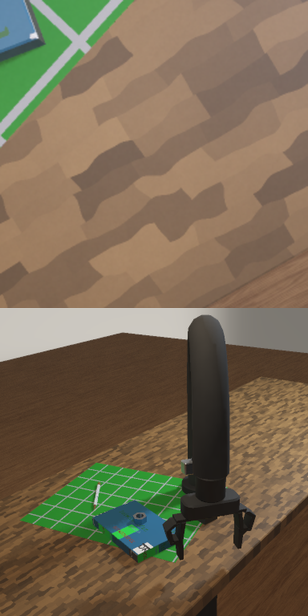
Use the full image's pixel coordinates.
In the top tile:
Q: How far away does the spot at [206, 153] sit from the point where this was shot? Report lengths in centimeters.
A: It's about 16cm away.
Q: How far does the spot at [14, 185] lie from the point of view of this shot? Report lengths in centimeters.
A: Depth: 16cm.
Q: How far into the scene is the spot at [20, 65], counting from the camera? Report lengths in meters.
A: Roughly 0.15m from the viewpoint.
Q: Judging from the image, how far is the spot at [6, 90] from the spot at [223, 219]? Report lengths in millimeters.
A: My estimate is 97mm.
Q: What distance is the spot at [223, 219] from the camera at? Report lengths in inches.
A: 7in, roughly.
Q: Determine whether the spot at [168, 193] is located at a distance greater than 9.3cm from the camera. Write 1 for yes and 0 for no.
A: 1
